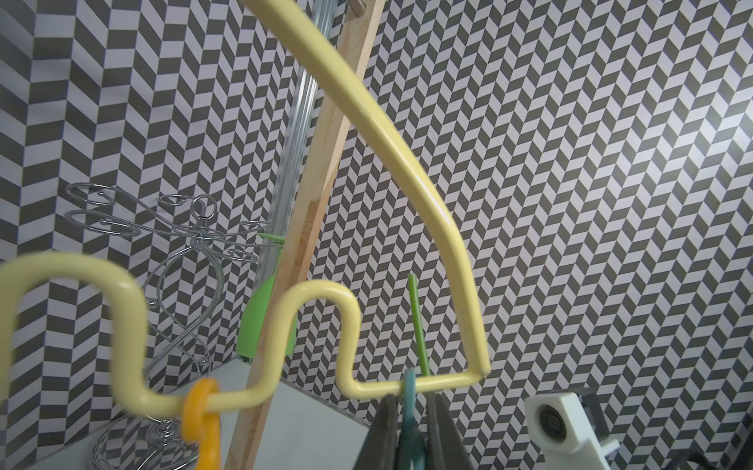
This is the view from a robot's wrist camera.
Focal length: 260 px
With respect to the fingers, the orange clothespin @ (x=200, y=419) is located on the left.
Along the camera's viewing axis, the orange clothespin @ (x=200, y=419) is 3 in out.
